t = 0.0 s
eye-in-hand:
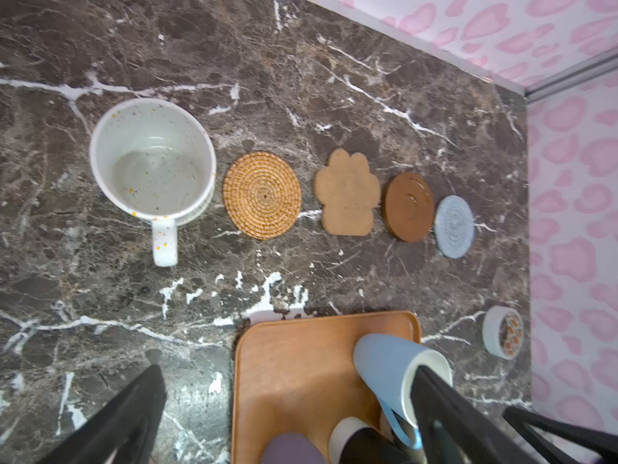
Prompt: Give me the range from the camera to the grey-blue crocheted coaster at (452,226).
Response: Roughly 50.6 centimeters.

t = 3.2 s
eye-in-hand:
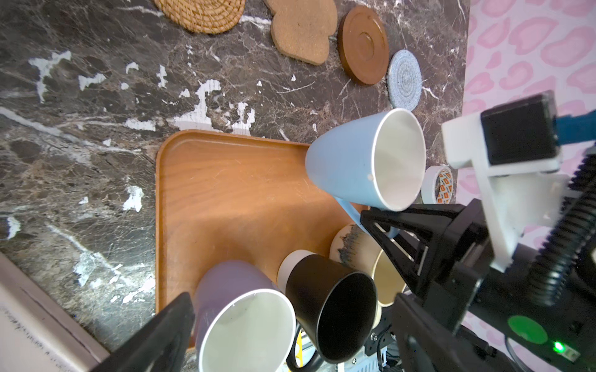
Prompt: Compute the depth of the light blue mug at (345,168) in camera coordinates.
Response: Roughly 18.3 centimeters.

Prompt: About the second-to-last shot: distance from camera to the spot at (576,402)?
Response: Roughly 62.6 centimeters.

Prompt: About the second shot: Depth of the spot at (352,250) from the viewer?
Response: Roughly 27.2 centimeters.

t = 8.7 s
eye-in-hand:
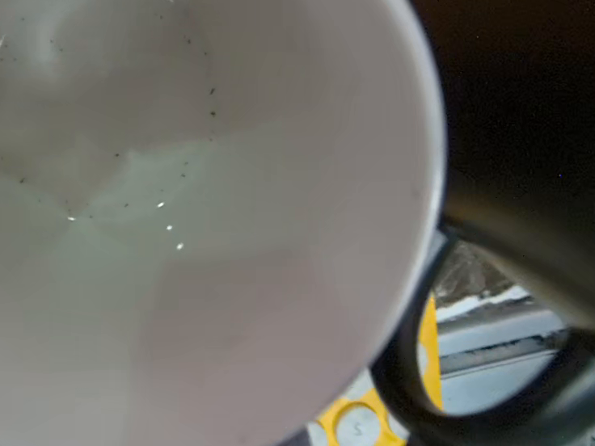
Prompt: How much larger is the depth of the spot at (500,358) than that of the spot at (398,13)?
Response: Roughly 17.5 centimeters.

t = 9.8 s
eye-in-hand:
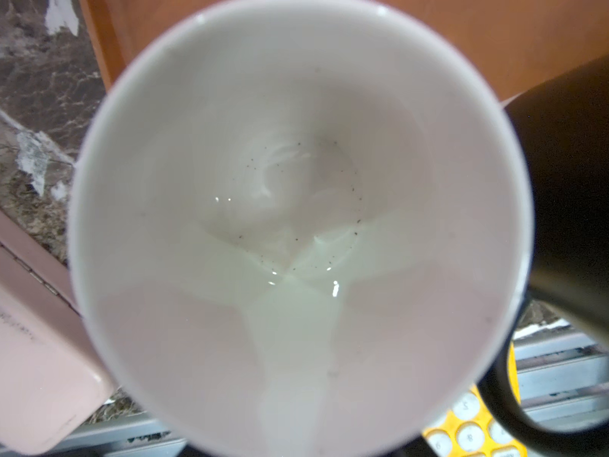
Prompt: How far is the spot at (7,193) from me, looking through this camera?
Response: Roughly 12.9 centimeters.

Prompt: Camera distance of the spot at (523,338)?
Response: Roughly 16.0 centimeters.

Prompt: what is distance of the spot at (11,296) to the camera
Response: Roughly 11.1 centimeters.

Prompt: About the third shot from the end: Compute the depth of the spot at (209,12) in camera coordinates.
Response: Roughly 22.2 centimeters.

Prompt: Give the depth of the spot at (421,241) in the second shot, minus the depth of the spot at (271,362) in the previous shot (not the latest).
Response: 6.4 centimeters.

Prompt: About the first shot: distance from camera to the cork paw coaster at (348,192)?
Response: Roughly 39.7 centimeters.

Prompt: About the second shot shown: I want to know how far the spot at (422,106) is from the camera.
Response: Roughly 44.6 centimeters.

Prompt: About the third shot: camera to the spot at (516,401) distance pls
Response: Roughly 12.2 centimeters.

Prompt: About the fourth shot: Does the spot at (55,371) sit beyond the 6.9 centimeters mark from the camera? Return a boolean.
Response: True

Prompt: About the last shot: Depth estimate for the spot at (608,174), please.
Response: Roughly 5.5 centimeters.

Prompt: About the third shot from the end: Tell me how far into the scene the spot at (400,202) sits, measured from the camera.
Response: Roughly 19.6 centimeters.

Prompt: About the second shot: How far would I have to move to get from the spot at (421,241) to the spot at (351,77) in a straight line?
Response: Roughly 26.5 centimeters.

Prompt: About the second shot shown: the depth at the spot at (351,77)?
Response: Roughly 33.6 centimeters.

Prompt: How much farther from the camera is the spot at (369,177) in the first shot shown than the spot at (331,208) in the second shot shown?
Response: 8.9 centimeters.

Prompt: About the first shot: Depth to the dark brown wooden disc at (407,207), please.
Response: Roughly 45.3 centimeters.

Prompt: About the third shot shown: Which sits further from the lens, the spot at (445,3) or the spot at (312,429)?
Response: The spot at (312,429).

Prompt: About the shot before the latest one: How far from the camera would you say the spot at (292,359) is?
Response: Roughly 10.3 centimeters.

